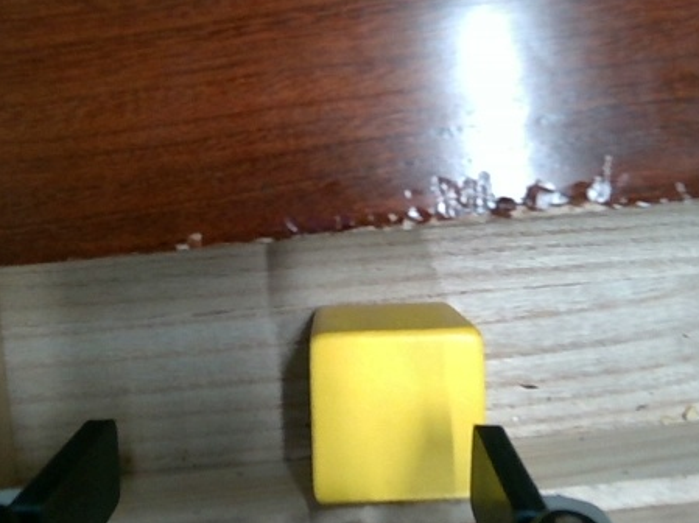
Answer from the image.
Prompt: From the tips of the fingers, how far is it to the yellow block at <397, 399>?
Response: 29 millimeters

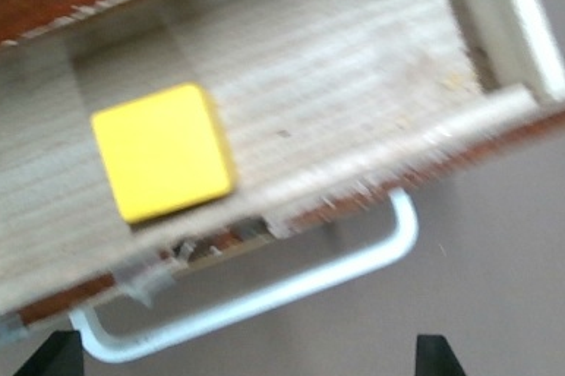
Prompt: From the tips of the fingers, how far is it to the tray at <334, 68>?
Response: 160 millimeters

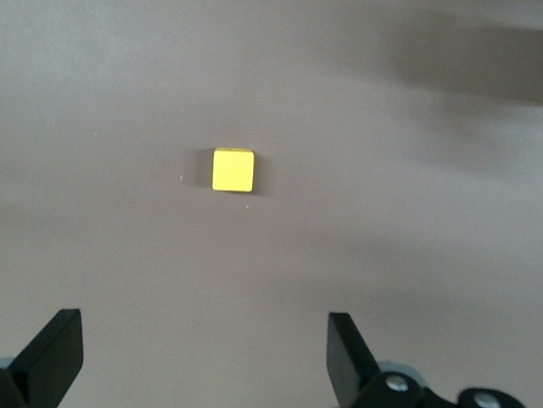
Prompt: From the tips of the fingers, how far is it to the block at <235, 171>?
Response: 363 millimeters

